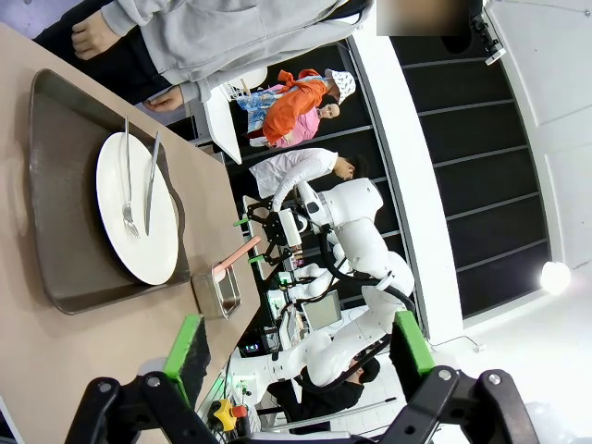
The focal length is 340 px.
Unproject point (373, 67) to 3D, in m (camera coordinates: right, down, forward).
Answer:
(1.156, -2.346, 4.495)

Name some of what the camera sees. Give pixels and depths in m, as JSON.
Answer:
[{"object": "round white lamp", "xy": [554, 276], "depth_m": 2.462}]

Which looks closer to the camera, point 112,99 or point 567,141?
point 112,99

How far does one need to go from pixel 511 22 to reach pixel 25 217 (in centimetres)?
594.1

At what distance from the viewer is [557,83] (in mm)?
3357

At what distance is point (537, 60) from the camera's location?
3.56 meters

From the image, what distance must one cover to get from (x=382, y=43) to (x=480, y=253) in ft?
11.51

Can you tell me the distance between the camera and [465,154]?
447.4 cm

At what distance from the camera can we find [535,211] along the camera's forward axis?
14.569ft

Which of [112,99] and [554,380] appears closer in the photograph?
[112,99]

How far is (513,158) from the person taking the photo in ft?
14.49

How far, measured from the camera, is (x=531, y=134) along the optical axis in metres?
4.26

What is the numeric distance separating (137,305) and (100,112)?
30.0cm

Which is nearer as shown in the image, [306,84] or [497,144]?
[306,84]

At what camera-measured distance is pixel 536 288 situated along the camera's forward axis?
4513 mm

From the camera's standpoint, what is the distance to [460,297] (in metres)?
4.58

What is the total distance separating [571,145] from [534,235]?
161.8 centimetres

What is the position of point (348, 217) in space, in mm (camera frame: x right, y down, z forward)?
(120, -21, 750)
